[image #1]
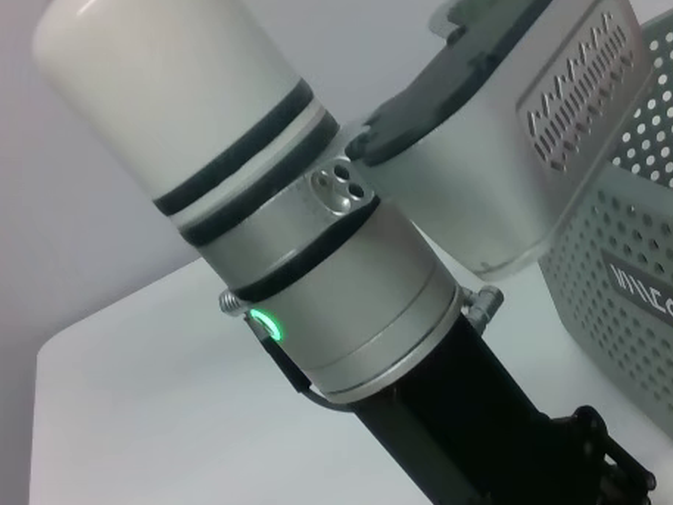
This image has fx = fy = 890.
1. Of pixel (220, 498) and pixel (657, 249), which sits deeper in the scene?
pixel (220, 498)
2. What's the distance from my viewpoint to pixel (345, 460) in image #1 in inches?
around 19.4 inches
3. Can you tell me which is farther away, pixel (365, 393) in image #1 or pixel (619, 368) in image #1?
pixel (619, 368) in image #1
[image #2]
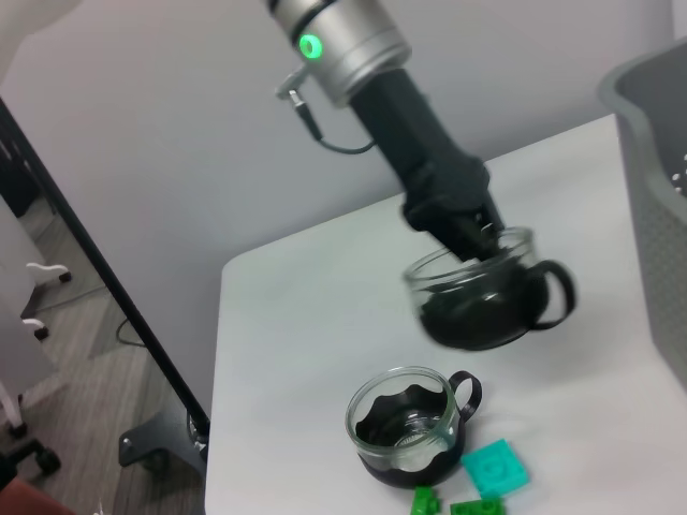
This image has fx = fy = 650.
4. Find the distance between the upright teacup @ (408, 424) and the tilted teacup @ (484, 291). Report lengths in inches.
around 5.0 inches
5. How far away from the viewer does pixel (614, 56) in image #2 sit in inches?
around 30.5 inches
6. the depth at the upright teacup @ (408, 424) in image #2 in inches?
around 17.8 inches
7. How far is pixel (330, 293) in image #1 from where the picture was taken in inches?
around 10.0 inches
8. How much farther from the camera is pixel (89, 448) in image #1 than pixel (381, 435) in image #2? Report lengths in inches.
6.9 inches
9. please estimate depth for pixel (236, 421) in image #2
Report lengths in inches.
around 21.4 inches
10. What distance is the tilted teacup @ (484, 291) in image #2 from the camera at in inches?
around 14.9 inches
